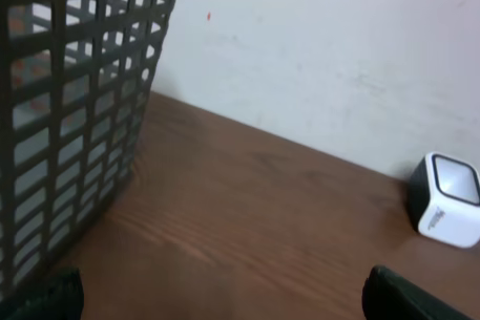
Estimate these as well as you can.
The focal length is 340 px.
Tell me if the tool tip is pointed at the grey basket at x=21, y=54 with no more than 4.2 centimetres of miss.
No
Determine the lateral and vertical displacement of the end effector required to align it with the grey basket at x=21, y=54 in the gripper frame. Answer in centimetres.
8.8 centimetres to the left and 5.0 centimetres up
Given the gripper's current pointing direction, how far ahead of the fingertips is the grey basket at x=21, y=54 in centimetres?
Around 8.5 centimetres
